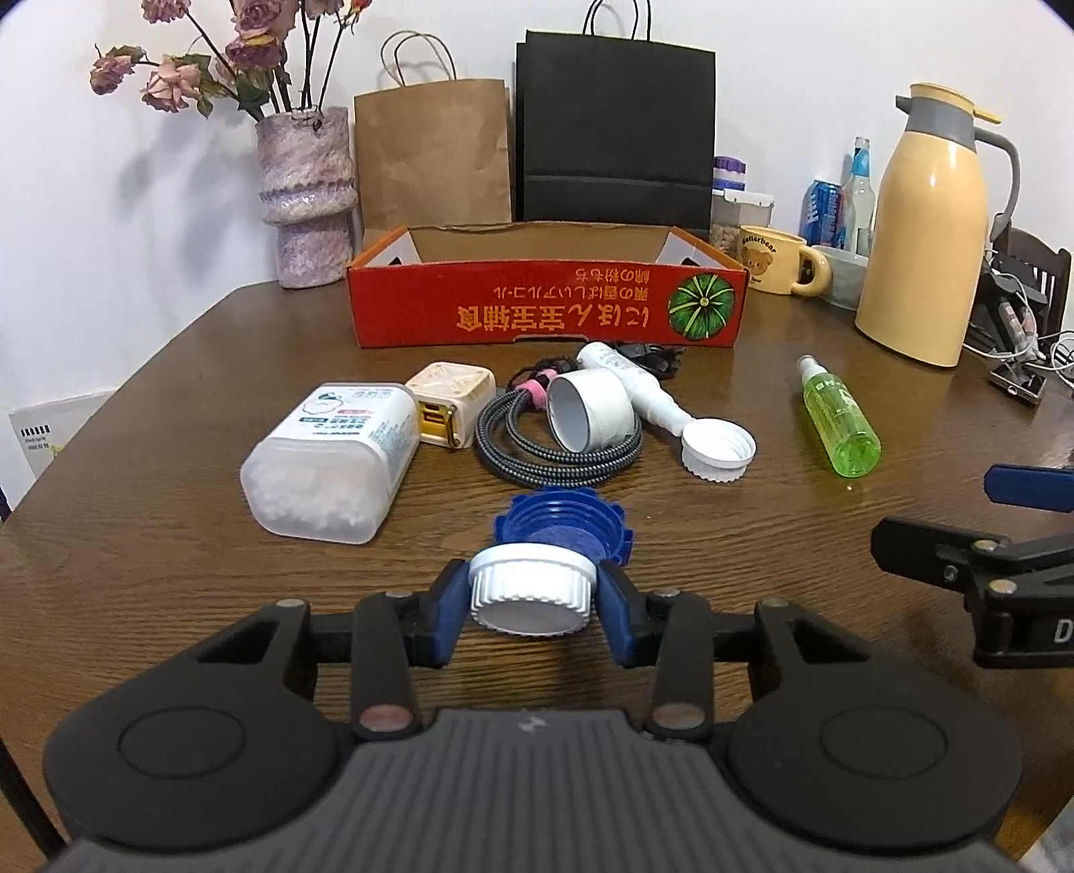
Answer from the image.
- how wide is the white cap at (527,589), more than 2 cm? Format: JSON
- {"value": true}
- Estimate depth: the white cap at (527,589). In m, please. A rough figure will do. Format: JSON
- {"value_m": 0.13}
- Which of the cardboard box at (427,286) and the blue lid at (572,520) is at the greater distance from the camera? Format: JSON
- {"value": "cardboard box"}
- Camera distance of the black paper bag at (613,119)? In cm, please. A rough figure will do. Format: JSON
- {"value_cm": 53}
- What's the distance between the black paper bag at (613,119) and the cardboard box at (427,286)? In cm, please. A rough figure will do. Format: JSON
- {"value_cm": 37}
